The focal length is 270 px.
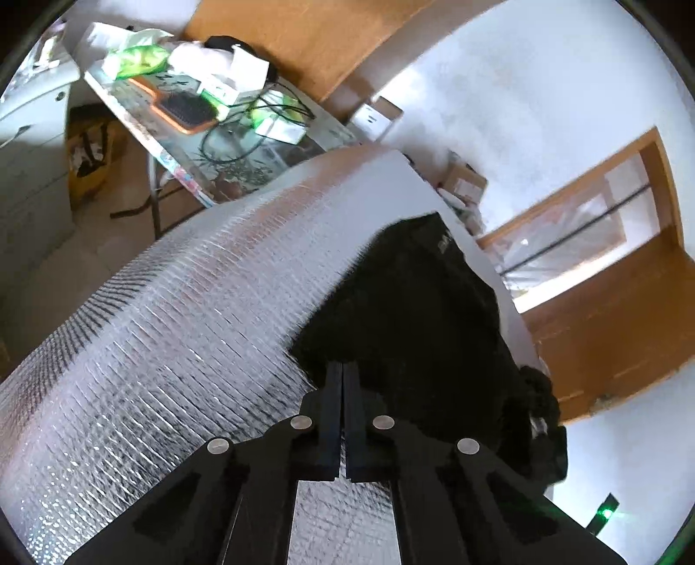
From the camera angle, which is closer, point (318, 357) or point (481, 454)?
point (481, 454)

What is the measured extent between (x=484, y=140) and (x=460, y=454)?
4.793ft

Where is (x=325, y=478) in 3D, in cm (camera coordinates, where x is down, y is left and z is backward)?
(5.4, 0.6, -6.8)

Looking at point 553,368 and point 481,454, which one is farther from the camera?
point 553,368

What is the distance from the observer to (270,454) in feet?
0.22

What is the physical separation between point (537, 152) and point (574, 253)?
3.073ft

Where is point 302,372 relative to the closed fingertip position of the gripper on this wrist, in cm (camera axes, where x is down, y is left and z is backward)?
(0.6, 2.4, -1.4)

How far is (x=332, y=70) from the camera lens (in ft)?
2.05

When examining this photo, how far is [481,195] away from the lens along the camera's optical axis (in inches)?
43.92

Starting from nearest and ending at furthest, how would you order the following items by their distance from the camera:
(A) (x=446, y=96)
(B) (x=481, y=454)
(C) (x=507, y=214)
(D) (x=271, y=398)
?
(B) (x=481, y=454) → (D) (x=271, y=398) → (A) (x=446, y=96) → (C) (x=507, y=214)

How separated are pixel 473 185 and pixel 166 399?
1.36 m

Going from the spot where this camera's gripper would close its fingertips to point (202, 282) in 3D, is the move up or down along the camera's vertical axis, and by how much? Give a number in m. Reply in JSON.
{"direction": "up", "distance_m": 0.044}

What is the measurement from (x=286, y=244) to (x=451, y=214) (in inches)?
17.42

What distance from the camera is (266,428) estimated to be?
117 millimetres

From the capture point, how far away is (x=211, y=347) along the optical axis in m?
0.12

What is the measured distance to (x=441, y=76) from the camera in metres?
0.91

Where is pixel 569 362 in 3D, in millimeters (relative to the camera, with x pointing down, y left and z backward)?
(382, -1341, -1163)

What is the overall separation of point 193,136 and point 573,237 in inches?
83.99

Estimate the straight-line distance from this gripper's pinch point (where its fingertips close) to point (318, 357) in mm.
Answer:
27

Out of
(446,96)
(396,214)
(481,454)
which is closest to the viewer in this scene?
(481,454)

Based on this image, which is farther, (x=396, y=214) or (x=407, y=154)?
(x=407, y=154)

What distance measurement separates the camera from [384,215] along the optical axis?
29.4 cm

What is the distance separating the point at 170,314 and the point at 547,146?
1.58 m

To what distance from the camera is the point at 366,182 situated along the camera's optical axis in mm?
308

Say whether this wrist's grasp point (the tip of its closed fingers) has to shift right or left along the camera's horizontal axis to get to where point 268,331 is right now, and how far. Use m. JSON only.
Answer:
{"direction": "left", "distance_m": 0.042}

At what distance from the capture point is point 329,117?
2.273ft

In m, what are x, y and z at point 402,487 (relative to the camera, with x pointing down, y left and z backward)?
(0.048, -0.014, -0.055)
